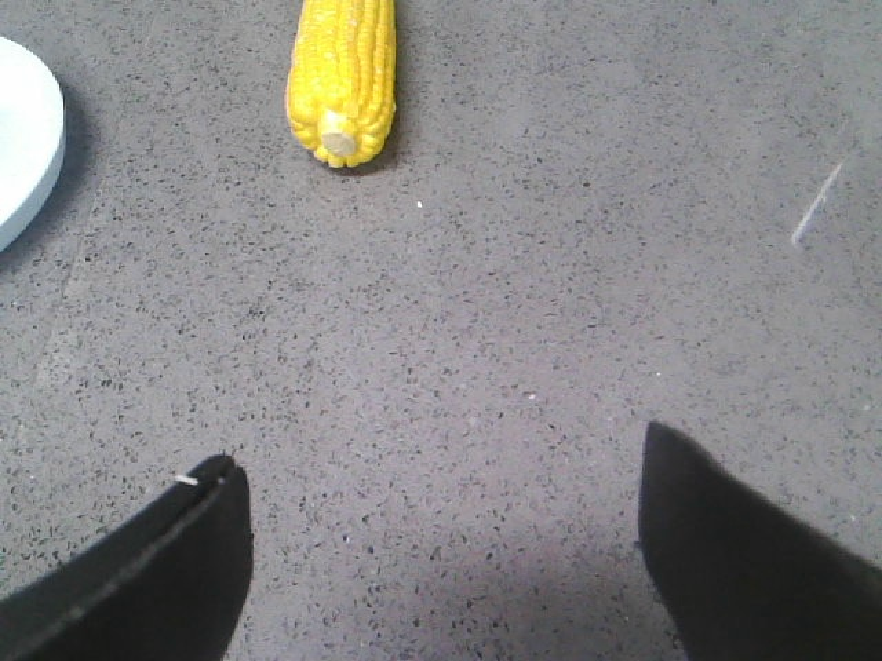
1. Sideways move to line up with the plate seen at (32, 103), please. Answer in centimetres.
Left: 20.7 cm.
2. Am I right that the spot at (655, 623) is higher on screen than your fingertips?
No.
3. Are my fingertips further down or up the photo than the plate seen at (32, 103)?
Down.
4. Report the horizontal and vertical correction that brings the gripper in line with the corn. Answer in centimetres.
Left: 4.8 cm, up: 6.2 cm.
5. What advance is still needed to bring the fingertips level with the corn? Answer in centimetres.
22.6 cm.
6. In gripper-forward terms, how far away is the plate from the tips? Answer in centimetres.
25.8 cm.
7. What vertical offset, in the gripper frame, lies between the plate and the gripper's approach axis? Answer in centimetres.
Up: 4.9 cm.
